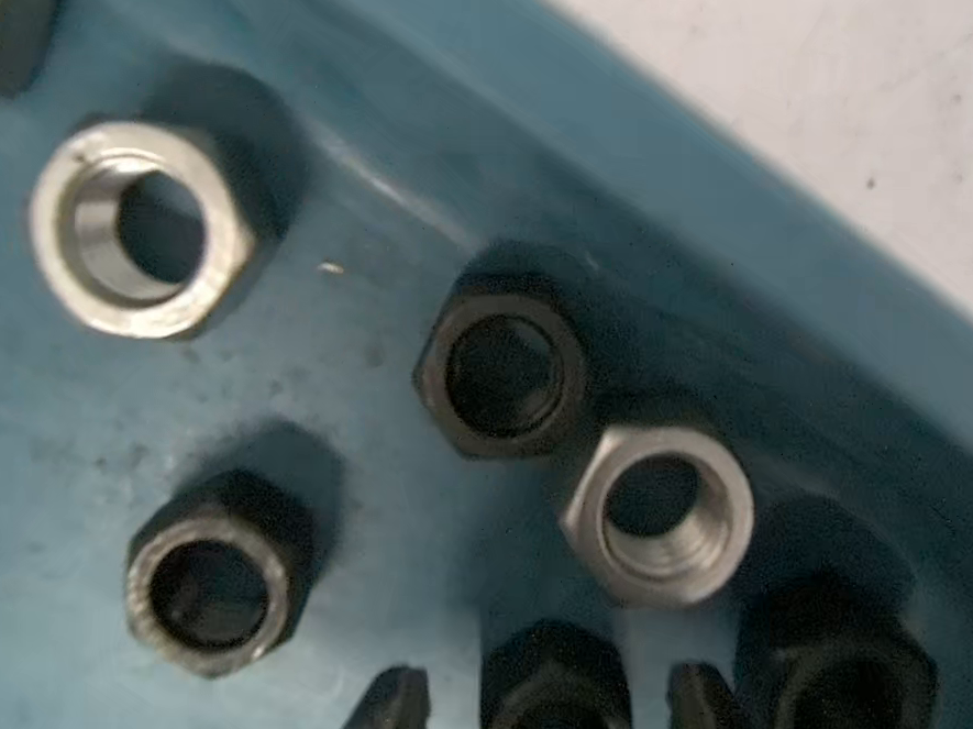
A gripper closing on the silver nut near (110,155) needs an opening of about 2.3 cm.
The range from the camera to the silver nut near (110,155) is 8.5 cm.
